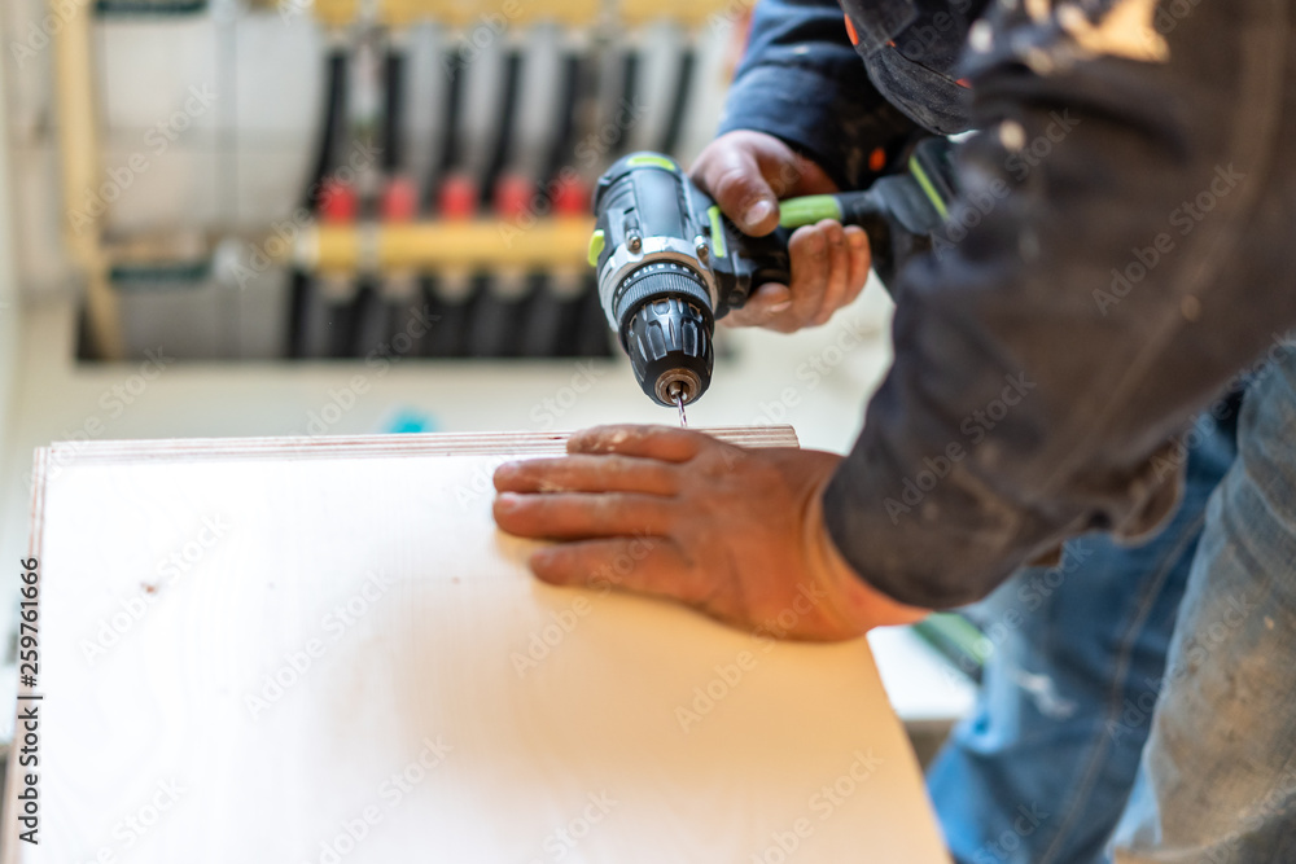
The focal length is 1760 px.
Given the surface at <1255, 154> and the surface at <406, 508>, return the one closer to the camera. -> the surface at <1255, 154>
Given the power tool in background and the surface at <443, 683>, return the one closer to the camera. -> the surface at <443, 683>
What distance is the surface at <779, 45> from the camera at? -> 99 cm
